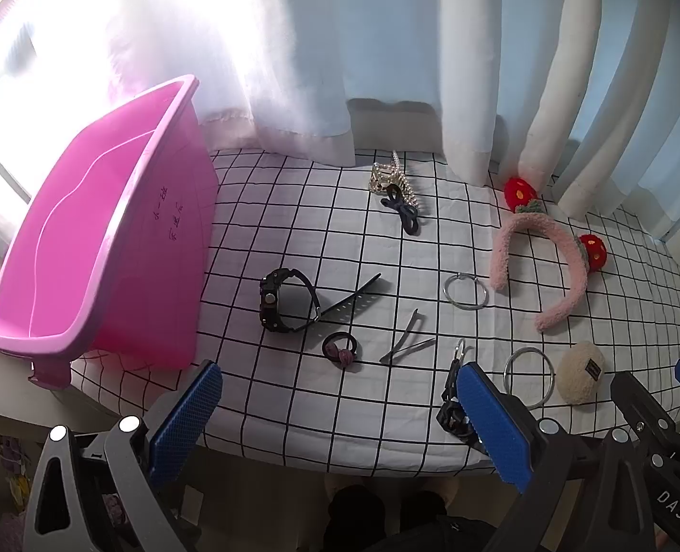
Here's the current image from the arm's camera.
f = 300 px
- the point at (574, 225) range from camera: 35.9cm
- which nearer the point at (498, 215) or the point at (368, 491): the point at (498, 215)
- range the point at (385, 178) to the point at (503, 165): 19.3cm
